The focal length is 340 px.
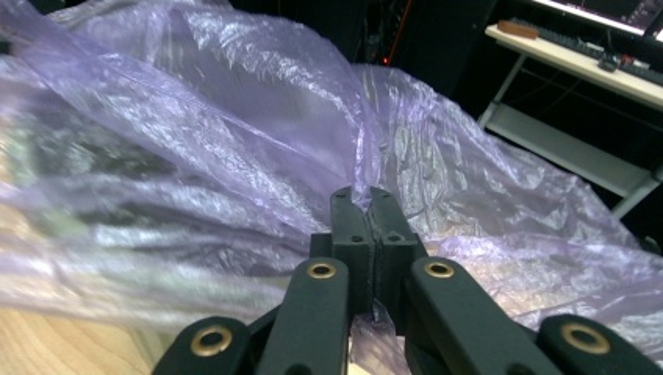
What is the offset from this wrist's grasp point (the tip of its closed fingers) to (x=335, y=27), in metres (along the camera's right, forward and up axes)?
(0.012, 1.362, 0.704)

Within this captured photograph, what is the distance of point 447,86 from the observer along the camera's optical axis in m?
1.614

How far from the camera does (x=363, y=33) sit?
5.675ft

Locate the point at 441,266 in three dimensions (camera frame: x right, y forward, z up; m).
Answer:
(0.024, 0.072, -0.017)

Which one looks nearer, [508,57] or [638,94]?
[638,94]

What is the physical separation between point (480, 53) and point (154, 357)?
165.6 cm

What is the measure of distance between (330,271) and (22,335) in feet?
1.021

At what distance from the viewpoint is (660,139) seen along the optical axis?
4.971 ft

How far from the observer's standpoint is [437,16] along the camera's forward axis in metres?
1.638

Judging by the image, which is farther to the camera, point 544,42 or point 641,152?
point 641,152

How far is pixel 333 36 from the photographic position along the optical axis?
1.500 metres

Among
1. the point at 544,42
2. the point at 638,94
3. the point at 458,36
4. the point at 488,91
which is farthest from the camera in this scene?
the point at 488,91

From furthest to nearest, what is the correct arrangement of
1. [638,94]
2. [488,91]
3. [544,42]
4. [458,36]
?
[488,91] > [458,36] > [544,42] > [638,94]

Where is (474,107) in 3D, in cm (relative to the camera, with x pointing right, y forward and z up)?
(76.6, 180.4, 42.9)

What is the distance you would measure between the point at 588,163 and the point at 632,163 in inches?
7.57

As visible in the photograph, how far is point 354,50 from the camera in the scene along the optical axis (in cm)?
160.3

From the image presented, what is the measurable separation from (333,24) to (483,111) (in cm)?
89.8

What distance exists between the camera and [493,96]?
176.3cm

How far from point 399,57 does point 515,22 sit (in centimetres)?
66.5

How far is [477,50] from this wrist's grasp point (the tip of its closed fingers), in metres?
1.627

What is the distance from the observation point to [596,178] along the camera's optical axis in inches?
63.91

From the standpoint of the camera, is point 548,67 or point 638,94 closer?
point 638,94

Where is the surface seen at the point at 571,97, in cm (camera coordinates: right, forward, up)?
(118.1, 165.4, 44.1)

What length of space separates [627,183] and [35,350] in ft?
6.786

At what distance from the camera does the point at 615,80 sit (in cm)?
114.7
